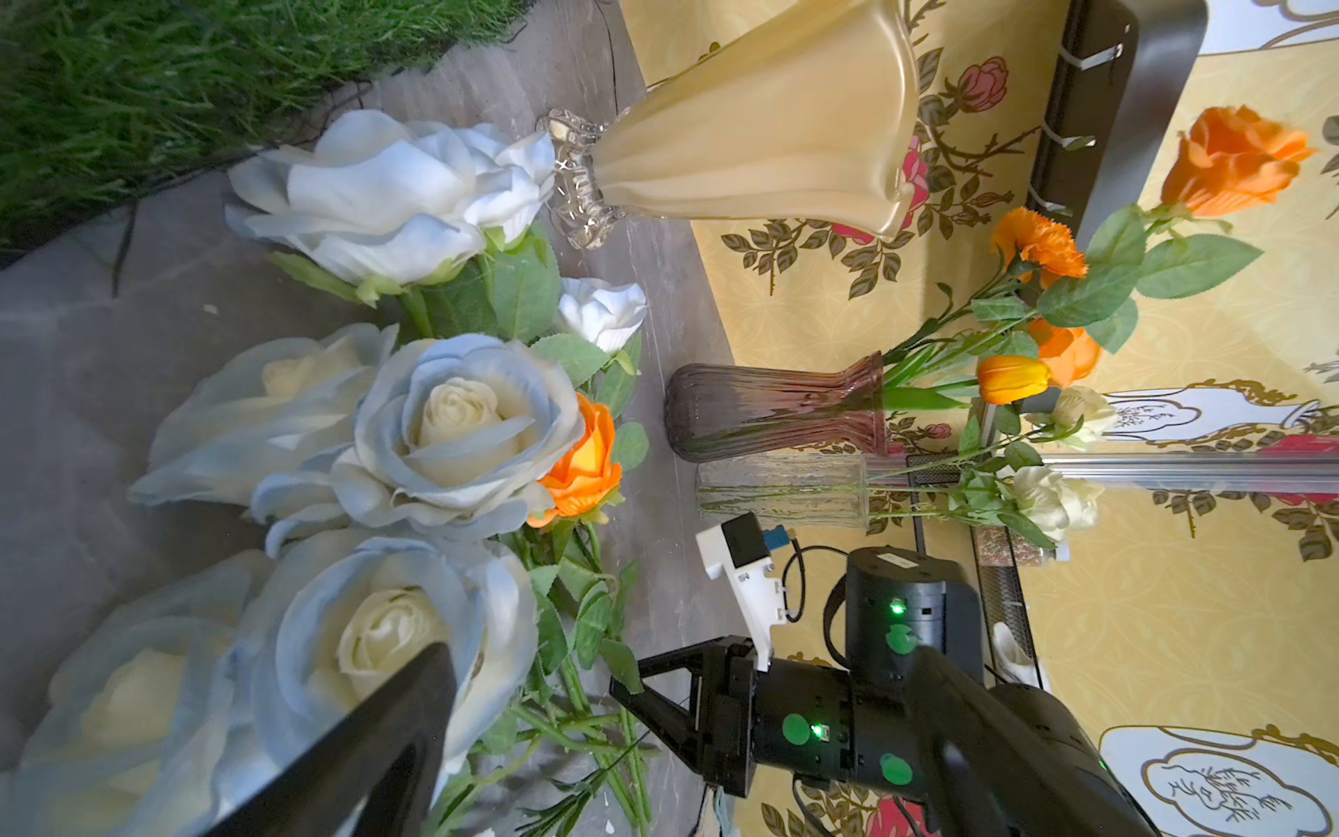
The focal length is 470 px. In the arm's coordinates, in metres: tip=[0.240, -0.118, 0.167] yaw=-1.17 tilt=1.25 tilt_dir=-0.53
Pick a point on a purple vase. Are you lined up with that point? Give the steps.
Purple vase: pixel (736, 411)
Spot straight below the gripper: (368, 618)
Error right in the image ≈ 0.369 m
Error up in the image ≈ 0.098 m
Image right, in the arm's axes = (cos(yaw), sin(yaw)) = (cos(-1.17), sin(-1.17)) = (0.390, -0.921)
Image up, in the arm's axes = (-sin(yaw), cos(yaw)) = (0.921, 0.390)
Move = error right * image right + error up * image up = 0.369 * (0.390, -0.921) + 0.098 * (0.921, 0.390) = (0.234, -0.302) m
Target = tip + move = (0.240, -0.118) + (0.234, -0.302) = (0.474, -0.420) m
Length of the move = sqrt(0.234^2 + (-0.302)^2) = 0.382 m
Lined up (within 0.02 m)? 0.382 >= 0.02, so no
